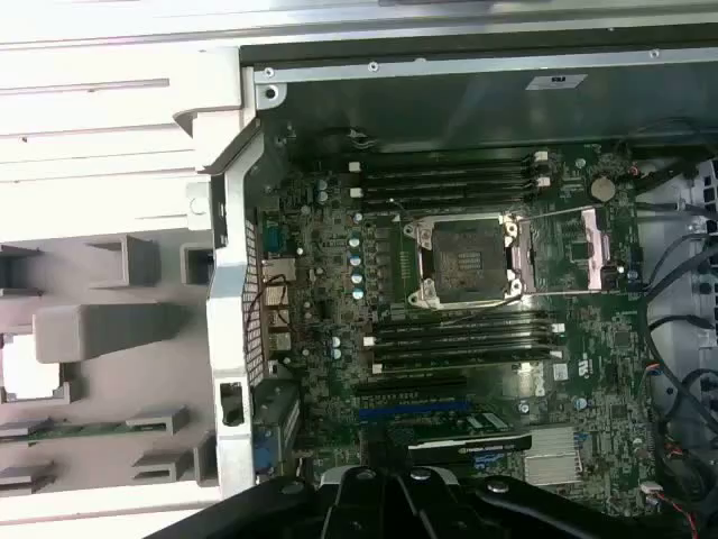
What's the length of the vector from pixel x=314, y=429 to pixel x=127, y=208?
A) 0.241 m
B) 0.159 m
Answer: A)
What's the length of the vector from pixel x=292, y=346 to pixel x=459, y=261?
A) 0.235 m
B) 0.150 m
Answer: B)
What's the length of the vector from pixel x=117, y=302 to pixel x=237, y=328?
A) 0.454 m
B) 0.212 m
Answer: B)
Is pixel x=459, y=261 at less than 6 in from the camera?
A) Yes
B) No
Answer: B)
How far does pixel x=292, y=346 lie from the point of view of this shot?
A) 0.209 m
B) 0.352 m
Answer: B)
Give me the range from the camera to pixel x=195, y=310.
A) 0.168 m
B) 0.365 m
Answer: B)
